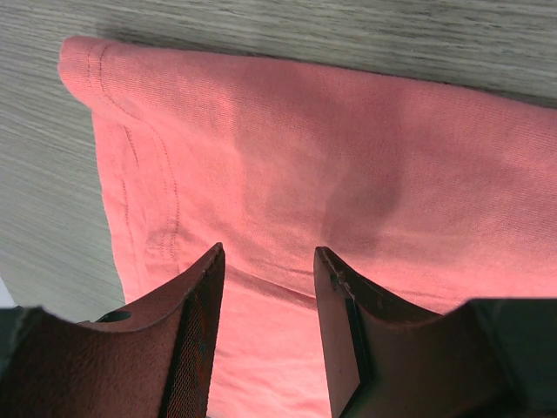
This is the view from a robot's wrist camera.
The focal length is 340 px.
Are my finger tips less than 2 cm off from the pink cloth at (273, 158)?
no
